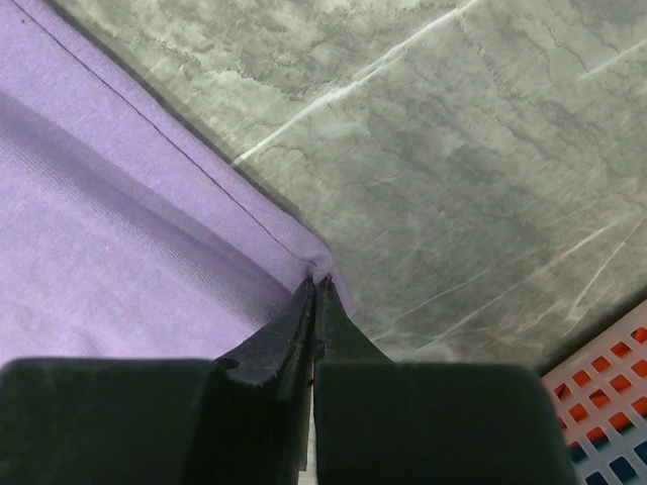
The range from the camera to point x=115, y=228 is 12.5 centimeters.
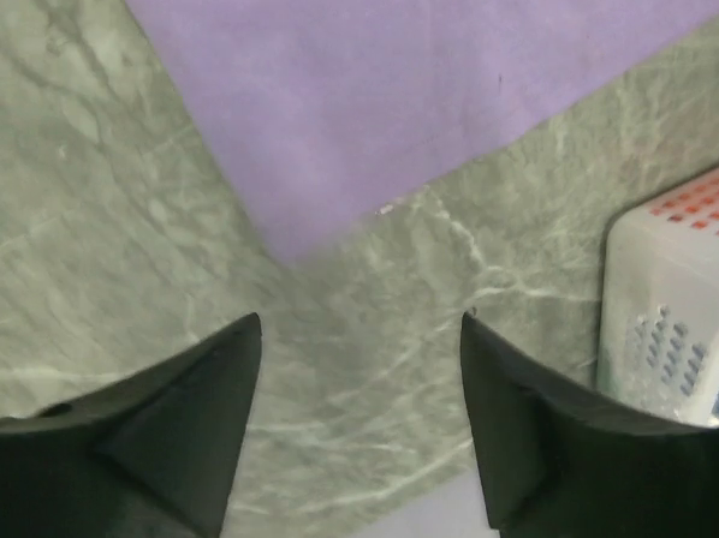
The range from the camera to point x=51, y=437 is 5.6 centimeters.
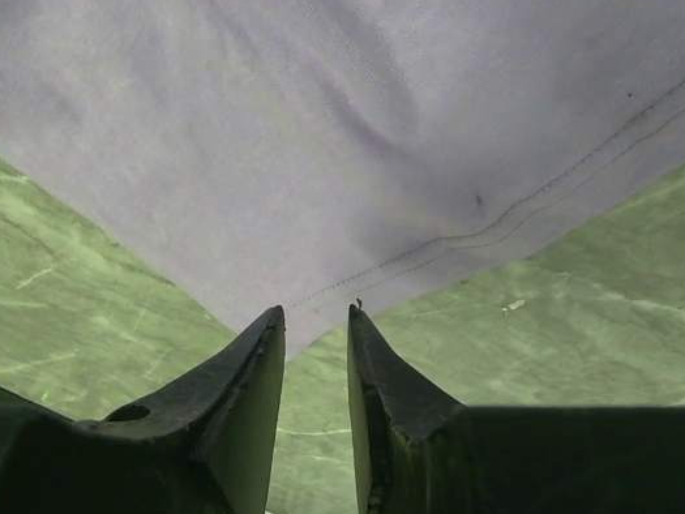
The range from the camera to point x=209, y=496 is 6.8 centimeters.
